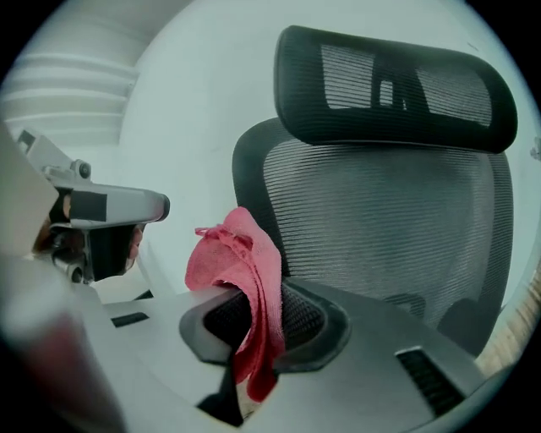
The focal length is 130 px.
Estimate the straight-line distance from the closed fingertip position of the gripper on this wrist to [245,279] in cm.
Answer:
2.5

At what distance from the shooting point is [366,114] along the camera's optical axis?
0.286ft

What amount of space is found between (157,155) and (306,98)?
59.5cm

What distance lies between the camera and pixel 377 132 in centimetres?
9.6

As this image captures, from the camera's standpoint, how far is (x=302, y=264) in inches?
5.91

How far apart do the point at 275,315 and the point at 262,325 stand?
0.049ft

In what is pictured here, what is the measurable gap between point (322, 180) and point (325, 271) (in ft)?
0.355

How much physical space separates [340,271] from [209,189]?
32.0cm

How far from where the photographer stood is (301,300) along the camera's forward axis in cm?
6.7

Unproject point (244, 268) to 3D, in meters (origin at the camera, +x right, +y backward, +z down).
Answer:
(-0.020, -0.093, 0.042)

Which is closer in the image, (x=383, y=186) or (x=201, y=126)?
(x=383, y=186)

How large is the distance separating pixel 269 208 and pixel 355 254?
0.119 metres

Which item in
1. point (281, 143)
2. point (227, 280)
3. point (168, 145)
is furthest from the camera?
point (168, 145)

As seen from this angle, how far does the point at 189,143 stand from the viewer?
322 mm

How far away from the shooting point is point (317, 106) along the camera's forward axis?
88 millimetres

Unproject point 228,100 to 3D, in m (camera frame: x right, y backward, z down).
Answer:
(-0.108, -0.254, -0.295)

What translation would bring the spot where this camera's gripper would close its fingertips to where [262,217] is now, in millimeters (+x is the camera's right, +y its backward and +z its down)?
(-4, -58, -49)

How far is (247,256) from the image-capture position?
0.311 ft

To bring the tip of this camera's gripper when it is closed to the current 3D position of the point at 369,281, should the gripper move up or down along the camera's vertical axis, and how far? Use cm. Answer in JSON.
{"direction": "down", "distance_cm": 2.5}

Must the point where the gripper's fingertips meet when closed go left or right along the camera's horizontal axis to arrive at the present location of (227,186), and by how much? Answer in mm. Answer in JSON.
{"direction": "left", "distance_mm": 92}

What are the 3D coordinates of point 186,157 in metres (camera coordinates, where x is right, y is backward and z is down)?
(-0.259, -0.332, -0.175)

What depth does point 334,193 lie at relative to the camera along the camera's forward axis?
13.7 centimetres

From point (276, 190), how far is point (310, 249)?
8.6cm

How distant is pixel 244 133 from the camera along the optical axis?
0.566 ft

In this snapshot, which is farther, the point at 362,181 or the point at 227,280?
the point at 362,181

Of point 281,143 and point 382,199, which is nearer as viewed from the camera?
point 382,199

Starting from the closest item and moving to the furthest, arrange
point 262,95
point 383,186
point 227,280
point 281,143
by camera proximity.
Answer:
point 227,280, point 383,186, point 281,143, point 262,95
